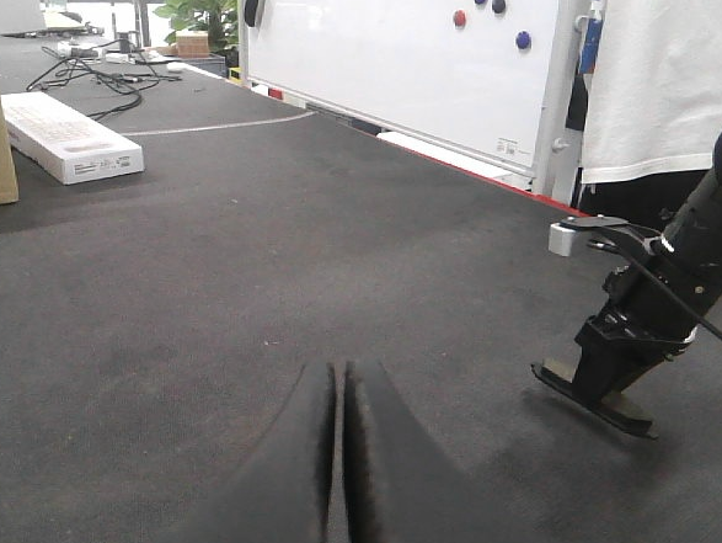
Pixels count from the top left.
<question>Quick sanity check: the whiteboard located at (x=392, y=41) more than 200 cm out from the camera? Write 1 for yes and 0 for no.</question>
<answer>0</answer>
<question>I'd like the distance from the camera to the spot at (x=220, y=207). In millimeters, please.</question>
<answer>949 mm.</answer>
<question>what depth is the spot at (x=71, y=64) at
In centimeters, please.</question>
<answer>198.4 cm.</answer>
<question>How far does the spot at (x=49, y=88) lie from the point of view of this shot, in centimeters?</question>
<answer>170.7 cm.</answer>
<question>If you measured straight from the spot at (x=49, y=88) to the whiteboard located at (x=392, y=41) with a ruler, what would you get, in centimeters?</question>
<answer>103.6 cm.</answer>
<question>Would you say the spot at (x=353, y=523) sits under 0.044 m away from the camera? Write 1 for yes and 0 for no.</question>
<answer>0</answer>
